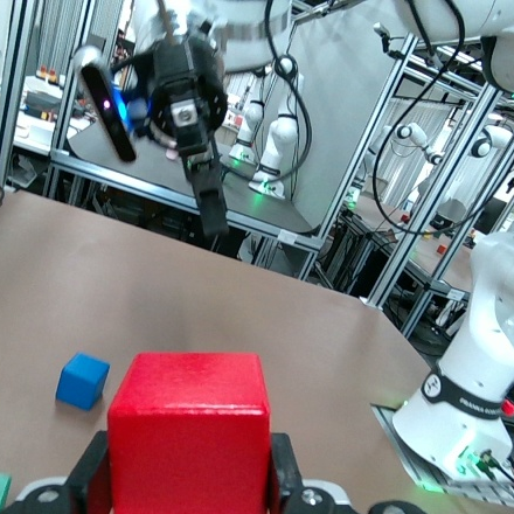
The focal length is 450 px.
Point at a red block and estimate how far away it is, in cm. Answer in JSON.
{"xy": [188, 417], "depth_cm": 13.8}
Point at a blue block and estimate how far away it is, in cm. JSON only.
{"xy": [84, 374], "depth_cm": 59.2}
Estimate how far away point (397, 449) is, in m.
0.78
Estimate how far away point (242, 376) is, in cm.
16.1
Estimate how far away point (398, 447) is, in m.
0.79
